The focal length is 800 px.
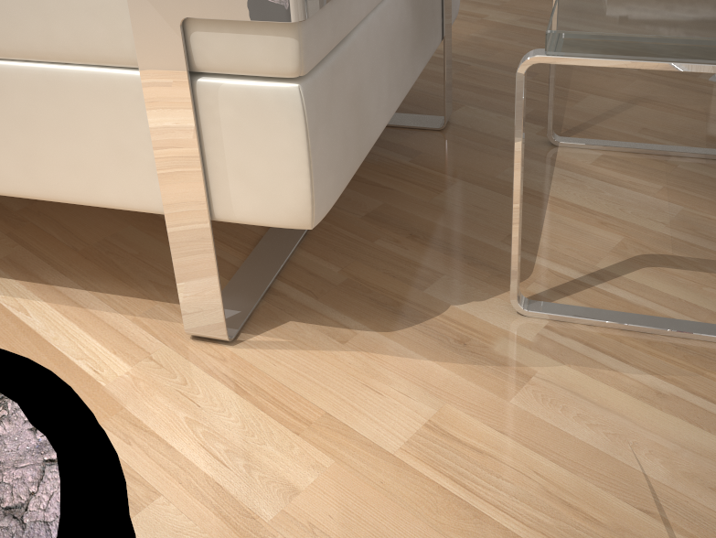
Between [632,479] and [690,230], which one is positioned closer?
[632,479]

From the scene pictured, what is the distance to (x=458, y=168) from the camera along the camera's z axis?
4.75 feet

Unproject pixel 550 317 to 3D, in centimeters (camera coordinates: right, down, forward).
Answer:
(26, 6, 108)

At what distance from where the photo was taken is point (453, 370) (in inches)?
40.1

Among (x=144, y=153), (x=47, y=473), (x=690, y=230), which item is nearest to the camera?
(x=47, y=473)

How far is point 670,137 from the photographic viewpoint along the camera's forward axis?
4.94 feet

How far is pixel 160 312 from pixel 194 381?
6.2 inches

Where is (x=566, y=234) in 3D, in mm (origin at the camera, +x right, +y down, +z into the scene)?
(325, -52, 1249)

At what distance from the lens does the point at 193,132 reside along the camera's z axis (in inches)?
35.7

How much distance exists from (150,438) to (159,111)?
37 cm

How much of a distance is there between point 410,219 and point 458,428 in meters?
0.45

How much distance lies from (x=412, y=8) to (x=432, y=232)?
0.36 m

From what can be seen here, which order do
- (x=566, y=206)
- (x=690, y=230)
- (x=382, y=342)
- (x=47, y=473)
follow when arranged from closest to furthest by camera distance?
(x=47, y=473) < (x=382, y=342) < (x=690, y=230) < (x=566, y=206)

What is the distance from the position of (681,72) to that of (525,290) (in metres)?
0.95

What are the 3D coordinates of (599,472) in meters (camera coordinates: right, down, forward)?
(0.25, 0.21, 0.88)

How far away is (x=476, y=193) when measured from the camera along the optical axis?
137 centimetres

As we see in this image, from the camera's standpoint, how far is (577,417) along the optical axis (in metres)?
0.94

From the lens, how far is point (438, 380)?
1007 mm

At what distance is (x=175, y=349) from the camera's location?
1.08 meters

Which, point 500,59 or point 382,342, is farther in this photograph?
point 500,59

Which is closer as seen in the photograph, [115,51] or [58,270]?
[115,51]

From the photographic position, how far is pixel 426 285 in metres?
1.16

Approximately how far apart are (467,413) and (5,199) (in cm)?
94
